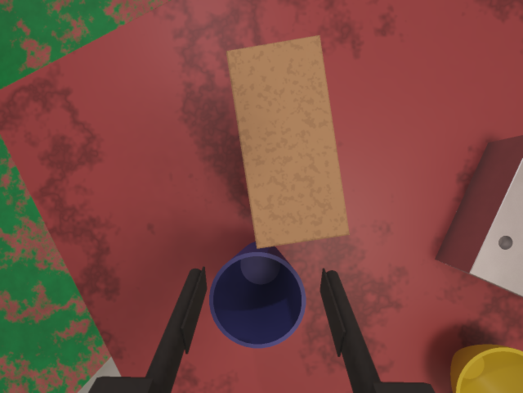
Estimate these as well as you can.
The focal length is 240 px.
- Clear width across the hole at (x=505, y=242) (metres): 0.012 m
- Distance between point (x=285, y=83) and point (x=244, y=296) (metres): 0.188 m
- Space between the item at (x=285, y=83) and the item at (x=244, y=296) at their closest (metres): 0.015 m
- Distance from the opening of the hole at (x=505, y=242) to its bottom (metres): 0.010 m
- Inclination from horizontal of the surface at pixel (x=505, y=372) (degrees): 53 deg
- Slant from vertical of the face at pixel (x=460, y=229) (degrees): 0 deg
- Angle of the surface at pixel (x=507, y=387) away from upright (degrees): 35 deg
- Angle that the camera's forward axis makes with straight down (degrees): 2 deg
